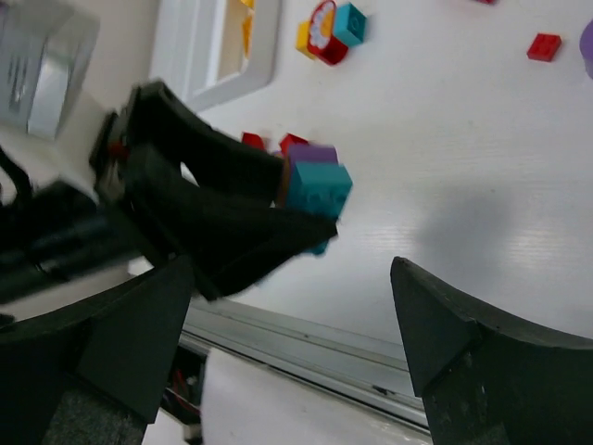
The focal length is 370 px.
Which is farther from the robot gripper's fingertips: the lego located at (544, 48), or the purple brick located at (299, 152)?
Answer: lego
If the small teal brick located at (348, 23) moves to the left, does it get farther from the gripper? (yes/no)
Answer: no
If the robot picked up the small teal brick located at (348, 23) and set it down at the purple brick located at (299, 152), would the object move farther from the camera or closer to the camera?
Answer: closer
